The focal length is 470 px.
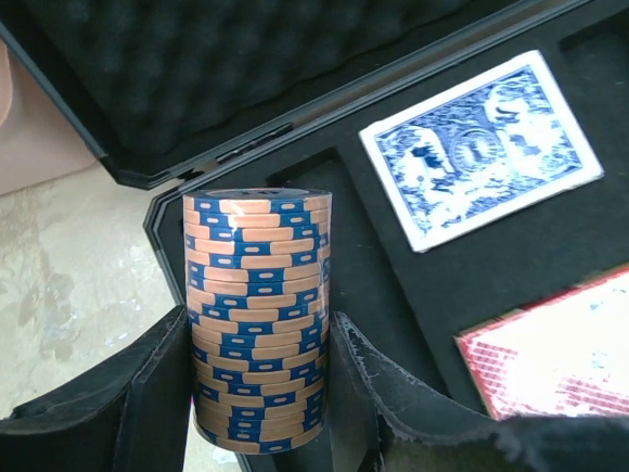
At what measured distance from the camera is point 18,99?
0.199 metres

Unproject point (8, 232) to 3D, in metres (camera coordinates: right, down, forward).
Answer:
(-0.211, -0.002, 0.308)

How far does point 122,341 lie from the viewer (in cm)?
29.3

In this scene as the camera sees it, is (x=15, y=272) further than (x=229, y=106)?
Yes

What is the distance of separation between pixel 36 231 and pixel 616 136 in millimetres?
350

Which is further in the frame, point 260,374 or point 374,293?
point 374,293

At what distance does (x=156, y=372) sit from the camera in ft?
0.301

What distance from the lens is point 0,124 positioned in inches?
7.64

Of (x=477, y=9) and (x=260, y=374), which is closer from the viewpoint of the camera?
(x=260, y=374)

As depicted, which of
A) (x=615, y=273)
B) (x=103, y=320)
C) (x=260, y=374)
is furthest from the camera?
(x=103, y=320)

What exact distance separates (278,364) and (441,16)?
0.199m

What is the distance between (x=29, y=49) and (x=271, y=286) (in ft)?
0.539

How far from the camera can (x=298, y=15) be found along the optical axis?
22.4 cm

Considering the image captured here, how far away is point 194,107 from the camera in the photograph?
238 mm

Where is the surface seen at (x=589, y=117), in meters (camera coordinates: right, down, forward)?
(0.127, -0.055, 0.223)

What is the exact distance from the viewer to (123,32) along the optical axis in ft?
0.691

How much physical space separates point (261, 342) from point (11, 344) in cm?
27.4

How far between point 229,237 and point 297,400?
0.152ft

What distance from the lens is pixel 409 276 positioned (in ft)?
0.737

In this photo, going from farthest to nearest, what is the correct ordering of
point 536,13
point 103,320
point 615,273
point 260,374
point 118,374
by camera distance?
point 103,320, point 536,13, point 615,273, point 260,374, point 118,374

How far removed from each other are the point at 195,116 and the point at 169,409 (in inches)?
6.84

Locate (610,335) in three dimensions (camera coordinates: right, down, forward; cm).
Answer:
(12.8, 4.3, 20.7)

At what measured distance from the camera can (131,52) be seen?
0.217 meters
